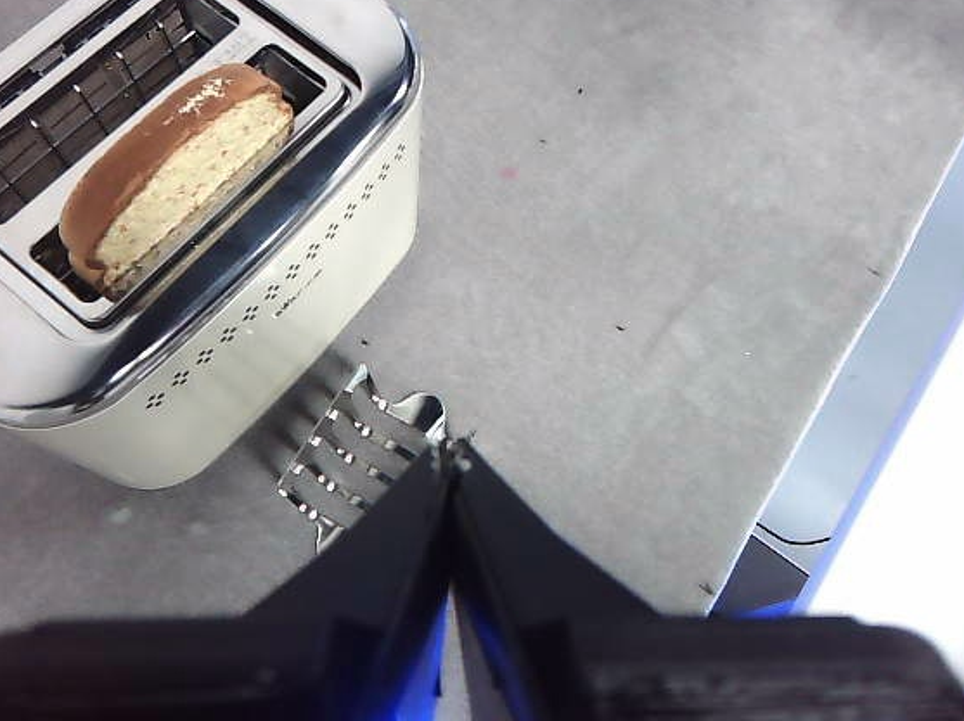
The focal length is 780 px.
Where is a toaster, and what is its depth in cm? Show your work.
Pixel: (231, 360)
Opposite edges: (9, 45), (320, 355)
Apparent span = sqrt((320 - 9)**2 + (355 - 45)**2) = 439 px
Real span ~ 21.7 cm
Depth = focal length * real span / apparent span = 780 * 21.7 / 439 = 38.6 cm
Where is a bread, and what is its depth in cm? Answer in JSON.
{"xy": [179, 177], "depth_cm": 29.2}
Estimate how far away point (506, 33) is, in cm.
59.4
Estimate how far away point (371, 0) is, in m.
0.373
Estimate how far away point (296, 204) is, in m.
0.332
